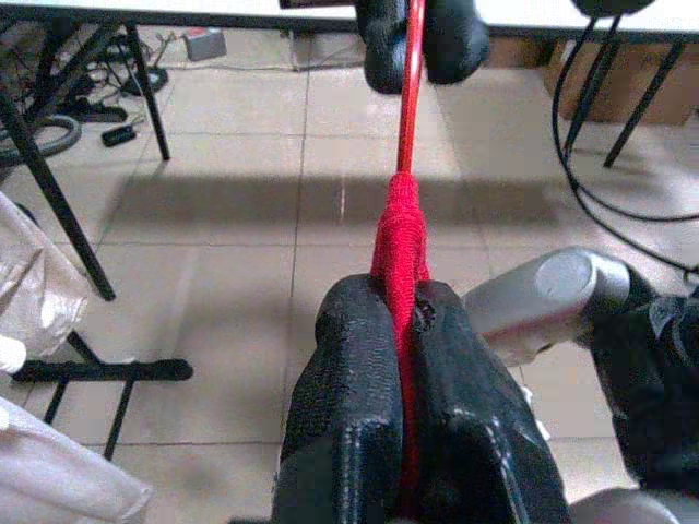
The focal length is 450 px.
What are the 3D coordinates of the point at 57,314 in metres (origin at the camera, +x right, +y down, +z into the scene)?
(-0.456, 0.074, 0.674)

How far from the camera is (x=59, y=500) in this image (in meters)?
0.62

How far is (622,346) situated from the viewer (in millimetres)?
319

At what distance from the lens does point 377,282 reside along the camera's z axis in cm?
8.3

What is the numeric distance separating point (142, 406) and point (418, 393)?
100.9 cm

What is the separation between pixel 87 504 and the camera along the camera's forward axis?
2.189ft

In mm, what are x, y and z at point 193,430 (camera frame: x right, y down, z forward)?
(-329, 339, 907)

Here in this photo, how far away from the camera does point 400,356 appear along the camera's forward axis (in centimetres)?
7.1

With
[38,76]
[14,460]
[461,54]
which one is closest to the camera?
[461,54]

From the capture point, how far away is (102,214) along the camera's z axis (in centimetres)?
125.1

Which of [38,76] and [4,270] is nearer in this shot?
[4,270]

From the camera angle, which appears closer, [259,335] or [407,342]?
[407,342]

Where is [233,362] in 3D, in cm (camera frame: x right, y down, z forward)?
(-27.3, 22.0, 100.1)

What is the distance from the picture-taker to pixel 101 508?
698 mm

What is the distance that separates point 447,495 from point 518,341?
0.39 meters

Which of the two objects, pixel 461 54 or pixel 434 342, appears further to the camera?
pixel 461 54

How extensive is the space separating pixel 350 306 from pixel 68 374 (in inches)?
42.80

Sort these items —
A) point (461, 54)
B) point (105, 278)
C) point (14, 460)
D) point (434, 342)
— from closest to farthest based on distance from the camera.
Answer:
1. point (434, 342)
2. point (461, 54)
3. point (14, 460)
4. point (105, 278)

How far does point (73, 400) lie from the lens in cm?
92.9

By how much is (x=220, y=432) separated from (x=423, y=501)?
94.7cm

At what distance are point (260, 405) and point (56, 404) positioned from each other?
16.60 inches

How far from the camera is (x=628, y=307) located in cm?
35.5

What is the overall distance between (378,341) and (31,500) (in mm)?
770
